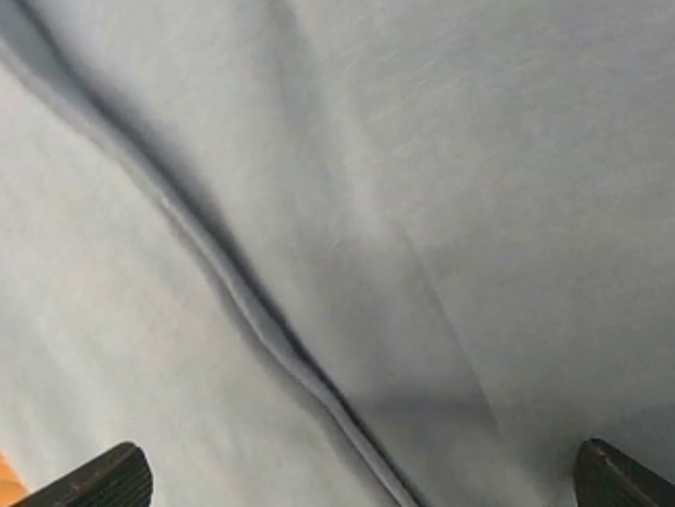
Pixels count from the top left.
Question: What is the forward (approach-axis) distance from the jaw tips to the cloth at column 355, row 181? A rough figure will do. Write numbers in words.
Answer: Five centimetres.

